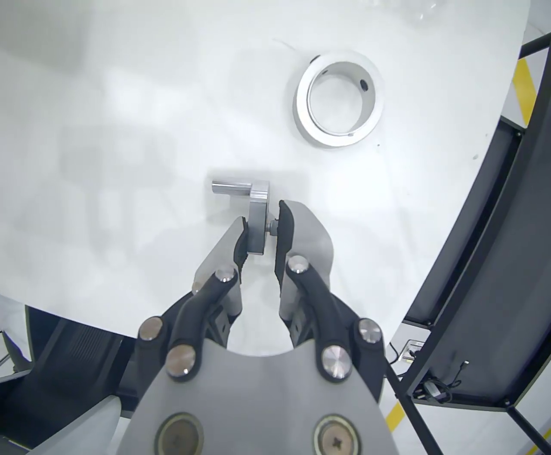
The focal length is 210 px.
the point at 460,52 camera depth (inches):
4.3
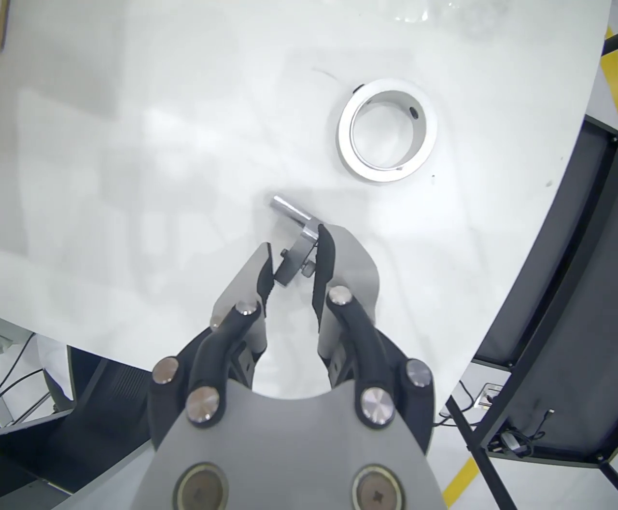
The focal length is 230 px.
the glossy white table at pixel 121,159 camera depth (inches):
5.4
